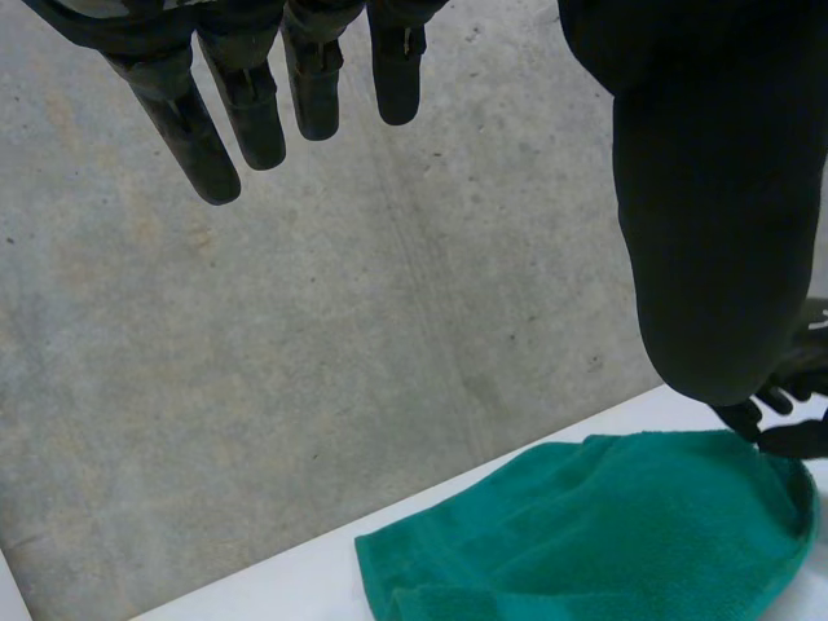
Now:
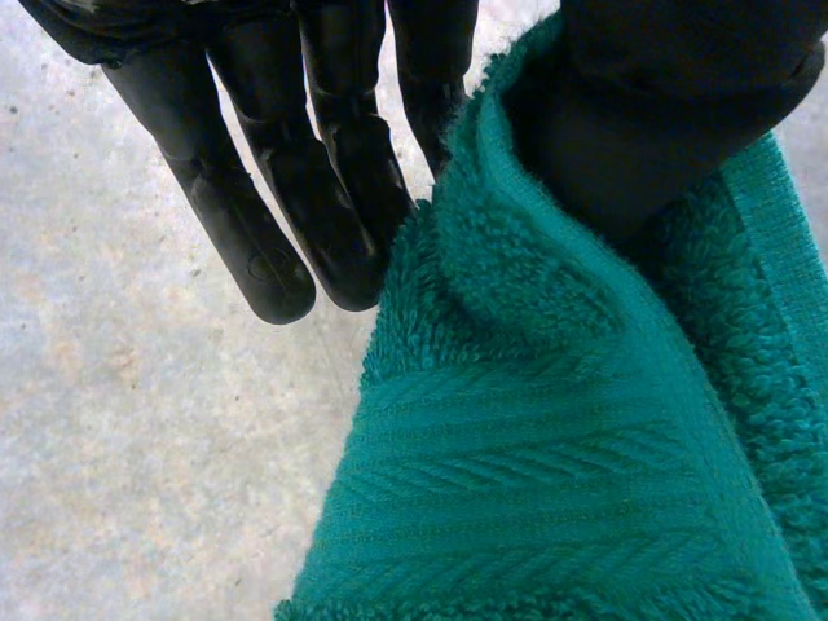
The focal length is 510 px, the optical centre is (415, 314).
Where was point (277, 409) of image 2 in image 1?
[351, 293]
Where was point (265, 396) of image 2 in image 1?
[339, 279]
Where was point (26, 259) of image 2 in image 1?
[102, 132]
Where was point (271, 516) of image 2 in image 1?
[346, 397]
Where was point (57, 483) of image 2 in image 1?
[146, 354]
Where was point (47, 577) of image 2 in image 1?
[143, 440]
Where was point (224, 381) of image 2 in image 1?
[299, 262]
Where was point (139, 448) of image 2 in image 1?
[219, 325]
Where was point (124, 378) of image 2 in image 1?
[203, 256]
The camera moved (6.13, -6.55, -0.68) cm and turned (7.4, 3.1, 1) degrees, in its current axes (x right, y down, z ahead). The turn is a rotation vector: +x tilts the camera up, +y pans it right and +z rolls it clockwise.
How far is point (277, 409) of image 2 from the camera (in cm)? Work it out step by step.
Match in image 1: (351, 293)
Lens distortion: small
Corrected for the turn = (351, 293) rotated by (-7.4, -3.1, -1) degrees = (323, 360)
Shift in y = 360 - 409 = -49 px
Pixels from centre = 360 - 314 = 46 px
Depth = (focal length × move down - pixels from centre × move ahead) / shift = (510 × (-6.55) - 46 × (-0.68)) / (-49) = (-3340.5 - (-31.28)) / (-49) = -3309.22 / (-49) = 67.5 cm
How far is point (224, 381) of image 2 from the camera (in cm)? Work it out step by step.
Match in image 1: (299, 262)
Lens distortion: small
Corrected for the turn = (299, 262) rotated by (-7.4, -3.1, -1) degrees = (270, 330)
Shift in y = 330 - 381 = -51 px
Pixels from centre = 330 - 314 = 16 px
Depth = (focal length × move down - pixels from centre × move ahead) / shift = (510 × (-6.55) - 16 × (-0.68)) / (-51) = (-3340.5 - (-10.88)) / (-51) = -3329.62 / (-51) = 65.3 cm
